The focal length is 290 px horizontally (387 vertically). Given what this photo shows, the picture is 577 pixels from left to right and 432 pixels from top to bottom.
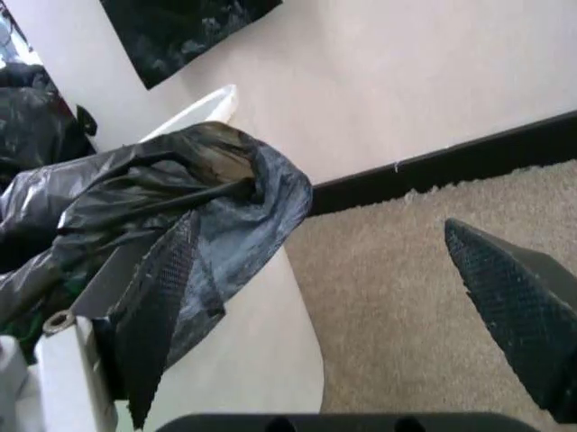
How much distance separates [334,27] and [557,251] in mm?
365

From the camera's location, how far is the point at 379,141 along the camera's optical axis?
505 millimetres

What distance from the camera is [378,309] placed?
41.0 centimetres

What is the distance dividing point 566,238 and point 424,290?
16.4 cm

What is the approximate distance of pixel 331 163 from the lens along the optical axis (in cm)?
56.4

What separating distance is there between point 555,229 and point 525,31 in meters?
0.189

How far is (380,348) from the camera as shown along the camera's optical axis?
1.214 feet

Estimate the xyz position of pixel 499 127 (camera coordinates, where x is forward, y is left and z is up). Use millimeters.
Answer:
(424, -314, 101)

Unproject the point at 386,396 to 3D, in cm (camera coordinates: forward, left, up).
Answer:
(32.8, -11.4, -15.1)

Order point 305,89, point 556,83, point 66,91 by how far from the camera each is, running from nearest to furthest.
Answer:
point 556,83, point 305,89, point 66,91

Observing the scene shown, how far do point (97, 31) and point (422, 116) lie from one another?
0.670 meters

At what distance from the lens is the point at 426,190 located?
50.7 centimetres

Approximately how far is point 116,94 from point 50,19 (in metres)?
0.180

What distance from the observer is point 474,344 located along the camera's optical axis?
316 mm

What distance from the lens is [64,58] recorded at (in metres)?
0.708

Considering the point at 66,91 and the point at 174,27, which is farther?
the point at 66,91

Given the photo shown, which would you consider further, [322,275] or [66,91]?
[66,91]

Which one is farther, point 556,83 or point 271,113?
point 271,113

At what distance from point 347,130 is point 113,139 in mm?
641

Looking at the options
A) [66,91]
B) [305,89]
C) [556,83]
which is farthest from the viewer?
[66,91]

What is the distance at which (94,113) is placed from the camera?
30.15 inches

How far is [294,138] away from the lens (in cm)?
56.9

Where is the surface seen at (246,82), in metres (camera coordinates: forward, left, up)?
(0.551, 0.073, 0.194)
